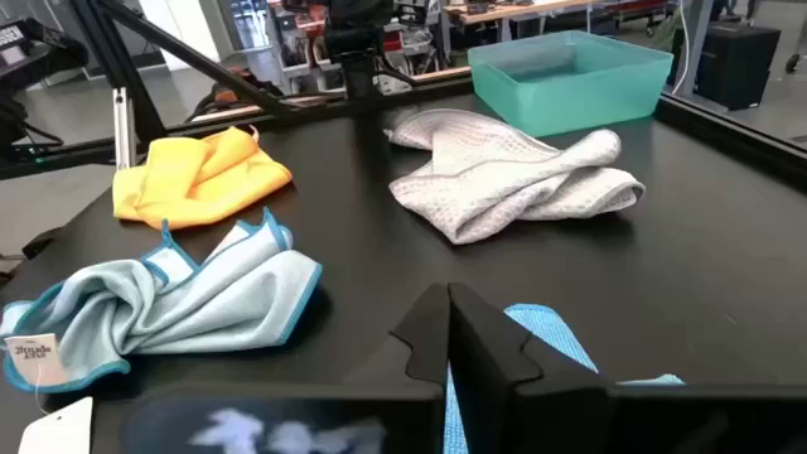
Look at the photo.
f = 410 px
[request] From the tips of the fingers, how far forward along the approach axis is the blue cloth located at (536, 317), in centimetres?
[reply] ~9.3 cm
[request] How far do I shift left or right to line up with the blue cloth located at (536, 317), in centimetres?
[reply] right by 6.0 cm
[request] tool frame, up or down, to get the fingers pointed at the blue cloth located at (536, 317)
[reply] down
